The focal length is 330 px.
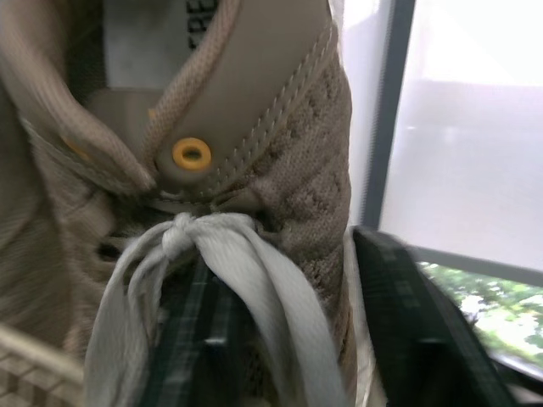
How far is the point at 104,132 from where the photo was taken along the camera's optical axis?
71 mm

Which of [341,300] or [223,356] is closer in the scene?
[223,356]

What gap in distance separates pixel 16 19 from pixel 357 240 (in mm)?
92

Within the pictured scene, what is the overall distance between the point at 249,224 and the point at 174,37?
5.3 centimetres

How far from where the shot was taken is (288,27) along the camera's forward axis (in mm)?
73

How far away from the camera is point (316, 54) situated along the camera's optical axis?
77 mm

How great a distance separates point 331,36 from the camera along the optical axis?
78 mm

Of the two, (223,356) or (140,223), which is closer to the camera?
(223,356)

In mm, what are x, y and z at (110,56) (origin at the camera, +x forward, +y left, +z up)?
(91, 44, 41)

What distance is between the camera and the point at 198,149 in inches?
2.99

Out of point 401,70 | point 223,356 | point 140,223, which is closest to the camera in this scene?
point 223,356

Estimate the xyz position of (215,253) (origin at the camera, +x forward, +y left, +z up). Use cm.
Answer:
(6.9, 1.2, -1.0)

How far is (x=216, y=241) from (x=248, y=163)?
2.0cm

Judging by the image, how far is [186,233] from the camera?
73 millimetres

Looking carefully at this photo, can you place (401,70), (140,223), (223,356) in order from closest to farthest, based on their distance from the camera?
1. (223,356)
2. (140,223)
3. (401,70)

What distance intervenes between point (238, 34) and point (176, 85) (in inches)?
0.67

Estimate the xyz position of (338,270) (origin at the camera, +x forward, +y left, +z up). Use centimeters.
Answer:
(8.8, -1.7, -1.7)

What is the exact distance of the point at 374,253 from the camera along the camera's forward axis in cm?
8.4

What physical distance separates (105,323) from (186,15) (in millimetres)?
78

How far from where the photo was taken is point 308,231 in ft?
0.279

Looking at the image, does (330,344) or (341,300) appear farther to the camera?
(341,300)

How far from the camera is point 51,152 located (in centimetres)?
7.9

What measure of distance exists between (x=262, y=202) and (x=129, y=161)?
31 millimetres
